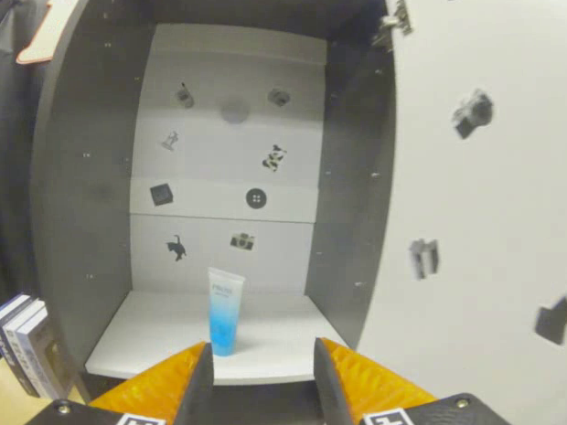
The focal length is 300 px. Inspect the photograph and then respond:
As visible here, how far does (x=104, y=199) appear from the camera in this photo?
0.362 meters

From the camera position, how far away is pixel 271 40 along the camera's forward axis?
0.528 m

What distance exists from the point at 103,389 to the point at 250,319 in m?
0.267

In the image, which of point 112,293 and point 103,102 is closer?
point 103,102

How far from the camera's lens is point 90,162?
0.302 m

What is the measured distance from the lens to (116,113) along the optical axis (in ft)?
1.212

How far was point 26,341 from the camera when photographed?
0.343 metres

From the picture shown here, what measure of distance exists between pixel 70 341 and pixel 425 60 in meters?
0.492

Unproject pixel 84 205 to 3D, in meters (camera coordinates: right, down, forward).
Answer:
(-0.230, -0.013, 0.294)

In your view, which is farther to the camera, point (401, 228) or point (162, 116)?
point (162, 116)

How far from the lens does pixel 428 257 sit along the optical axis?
23.9cm

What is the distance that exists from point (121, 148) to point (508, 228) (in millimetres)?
495

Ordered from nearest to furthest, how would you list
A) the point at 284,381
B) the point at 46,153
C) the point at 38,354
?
1. the point at 46,153
2. the point at 284,381
3. the point at 38,354

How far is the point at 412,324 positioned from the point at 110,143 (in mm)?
448

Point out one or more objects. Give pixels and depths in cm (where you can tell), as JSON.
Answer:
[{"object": "door", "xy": [523, 188]}, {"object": "cabinet", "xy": [102, 188], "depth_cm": 35.0}]

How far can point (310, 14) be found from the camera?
44.1 centimetres

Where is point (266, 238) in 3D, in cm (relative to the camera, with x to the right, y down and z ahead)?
(-3.1, 5.5, 55.7)

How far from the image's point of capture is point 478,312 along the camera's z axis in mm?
173
